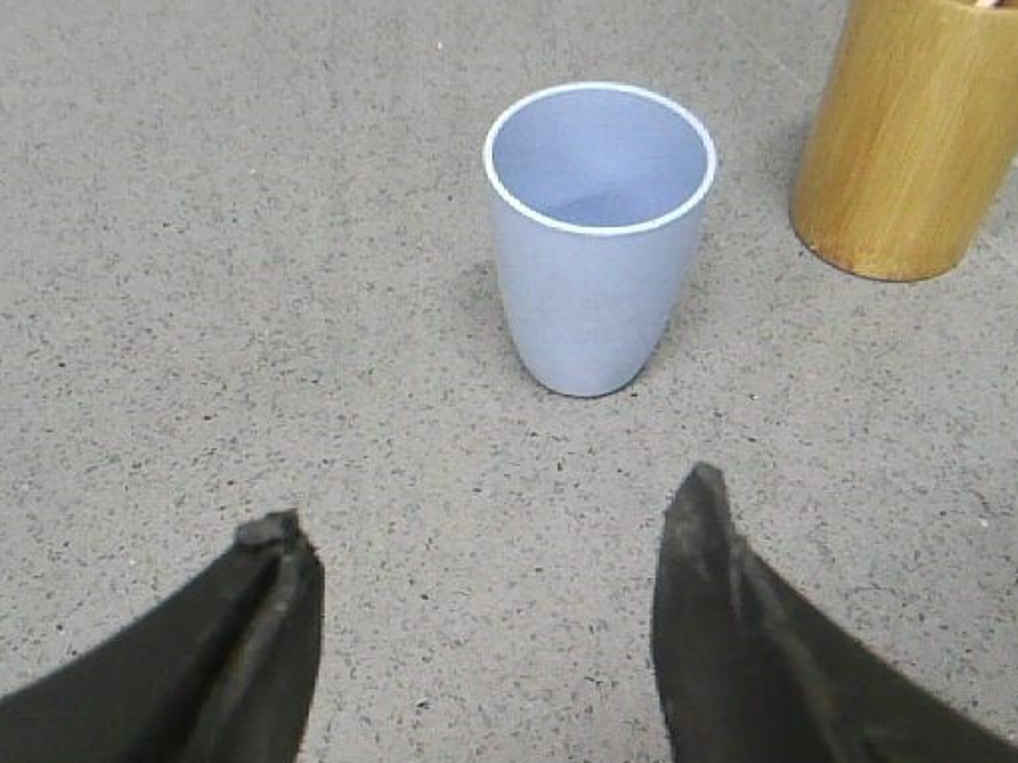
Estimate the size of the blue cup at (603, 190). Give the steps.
True size ≈ 11.5 cm
Opposite edges: (590, 83), (628, 381)
Size in the image = √((628 - 590)² + (381 - 83)²) = 300 px
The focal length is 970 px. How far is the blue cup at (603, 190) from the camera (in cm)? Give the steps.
Distance = focal length × true size / size in the image = 970 × 11.5 / 300 = 37.2 cm
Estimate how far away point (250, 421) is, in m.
0.390
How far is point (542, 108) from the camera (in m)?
0.350
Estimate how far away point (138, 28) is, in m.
0.566
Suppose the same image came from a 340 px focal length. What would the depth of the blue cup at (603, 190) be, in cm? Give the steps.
Distance = focal length × true size / size in the image = 340 × 11.5 / 300 = 13.0 cm
